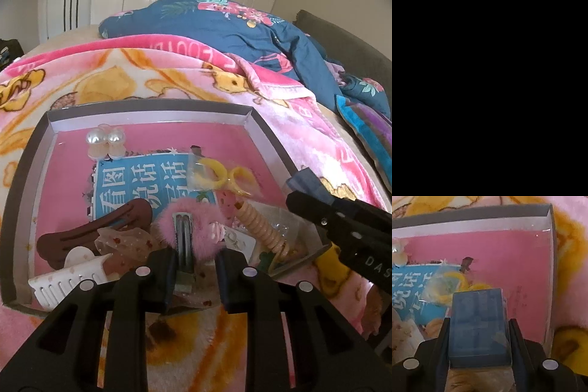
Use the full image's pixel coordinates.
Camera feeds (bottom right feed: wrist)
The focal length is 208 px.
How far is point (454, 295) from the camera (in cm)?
11.9
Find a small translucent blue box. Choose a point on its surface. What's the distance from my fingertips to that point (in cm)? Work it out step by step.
Where the fingertips would meet: pixel (481, 331), depth ≈ 12.9 cm
Small translucent blue box: pixel (478, 325), depth ≈ 10.3 cm
Ahead = object depth - fingertip depth = 10.3 - 12.9 = -2.6 cm
Right of the fingertips ≈ -0.2 cm
Down from the fingertips ≈ -1.0 cm
Total distance = sqrt(ahead^2 + right^2 + down^2) = sqrt((-2.6)^2 + (-0.2)^2 + (-1.0)^2) = 2.8 cm
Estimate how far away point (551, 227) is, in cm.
21.4
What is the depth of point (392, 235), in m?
0.33
